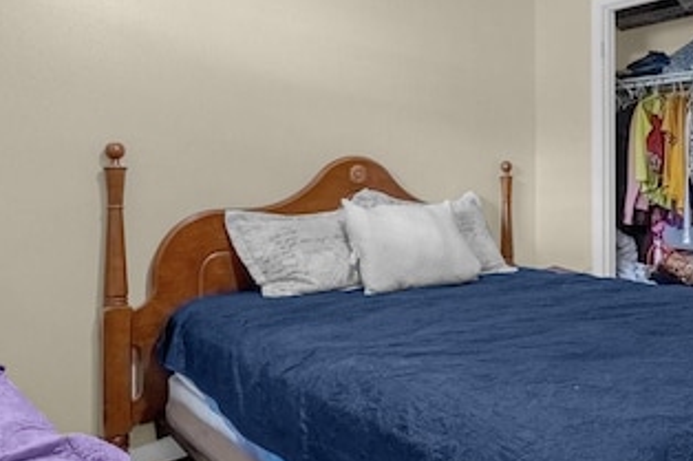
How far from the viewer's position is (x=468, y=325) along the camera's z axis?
1917 mm

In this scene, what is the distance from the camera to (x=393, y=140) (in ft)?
10.8

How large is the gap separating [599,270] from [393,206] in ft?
4.67

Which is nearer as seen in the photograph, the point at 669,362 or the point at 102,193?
the point at 669,362

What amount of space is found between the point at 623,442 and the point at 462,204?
210 cm

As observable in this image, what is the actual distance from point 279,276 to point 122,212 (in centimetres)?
59

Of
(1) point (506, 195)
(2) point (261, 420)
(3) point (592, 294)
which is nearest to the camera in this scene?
(2) point (261, 420)

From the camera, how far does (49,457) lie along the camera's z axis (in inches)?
53.2

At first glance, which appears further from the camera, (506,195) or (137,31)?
(506,195)

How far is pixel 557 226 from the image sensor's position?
3.75 m

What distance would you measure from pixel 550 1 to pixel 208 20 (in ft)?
6.60

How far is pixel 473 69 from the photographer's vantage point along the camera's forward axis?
11.6 feet

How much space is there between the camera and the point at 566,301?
2.24 meters

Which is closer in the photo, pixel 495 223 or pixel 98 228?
pixel 98 228

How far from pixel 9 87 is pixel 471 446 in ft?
6.62

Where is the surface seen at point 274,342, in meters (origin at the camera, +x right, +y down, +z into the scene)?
(-0.18, 0.30, 1.88)

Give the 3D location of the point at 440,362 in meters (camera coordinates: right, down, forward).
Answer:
(0.22, 0.30, 1.52)

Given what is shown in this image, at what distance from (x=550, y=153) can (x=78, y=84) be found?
243 cm

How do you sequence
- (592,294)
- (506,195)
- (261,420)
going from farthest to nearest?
(506,195) > (592,294) > (261,420)

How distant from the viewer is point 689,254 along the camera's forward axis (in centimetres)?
363

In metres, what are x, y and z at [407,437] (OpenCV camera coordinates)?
(0.12, 0.39, 1.27)

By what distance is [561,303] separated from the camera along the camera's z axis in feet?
7.25

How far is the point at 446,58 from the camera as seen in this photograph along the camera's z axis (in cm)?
343
